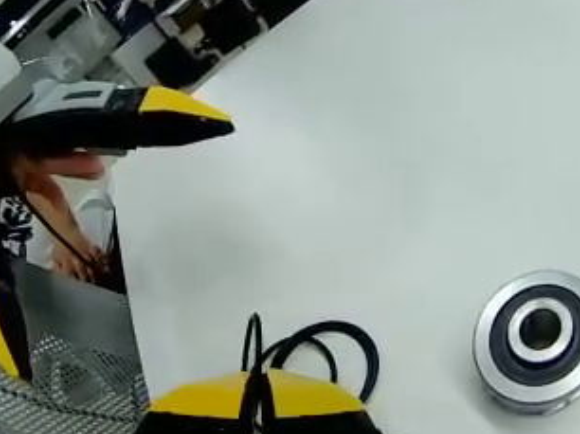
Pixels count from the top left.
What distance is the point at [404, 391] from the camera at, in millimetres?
Maybe 124 mm.
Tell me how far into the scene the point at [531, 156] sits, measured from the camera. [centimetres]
Looks like 15.5 cm.
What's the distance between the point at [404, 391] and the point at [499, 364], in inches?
About 1.5 in, straight-line.
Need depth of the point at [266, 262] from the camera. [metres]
0.208 m, roughly.
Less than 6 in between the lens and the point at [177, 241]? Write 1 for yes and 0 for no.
0
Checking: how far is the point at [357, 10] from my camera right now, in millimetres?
It's roughly 394 mm from the lens.
